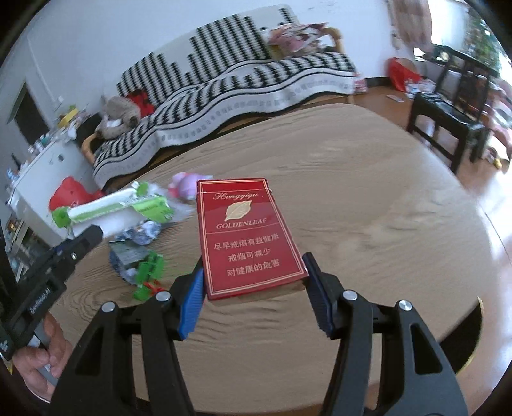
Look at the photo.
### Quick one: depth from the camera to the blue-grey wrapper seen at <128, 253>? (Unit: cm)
27.3 cm

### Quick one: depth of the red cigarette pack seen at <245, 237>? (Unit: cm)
11.3 cm

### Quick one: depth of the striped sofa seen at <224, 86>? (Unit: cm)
80.0 cm

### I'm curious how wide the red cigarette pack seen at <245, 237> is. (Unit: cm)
5.4 cm

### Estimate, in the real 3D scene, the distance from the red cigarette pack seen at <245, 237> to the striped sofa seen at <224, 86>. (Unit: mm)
927 mm

